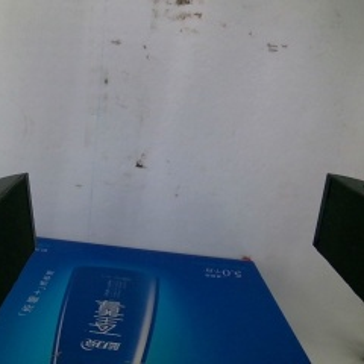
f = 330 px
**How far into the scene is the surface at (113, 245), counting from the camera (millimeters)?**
309 mm.

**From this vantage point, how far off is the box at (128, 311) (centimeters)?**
21.7 cm.

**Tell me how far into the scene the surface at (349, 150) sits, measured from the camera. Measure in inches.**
12.1 in.

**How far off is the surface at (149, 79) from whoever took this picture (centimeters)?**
27.5 cm.

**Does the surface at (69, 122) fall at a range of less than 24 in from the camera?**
Yep.

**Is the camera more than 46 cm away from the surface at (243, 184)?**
Nope.

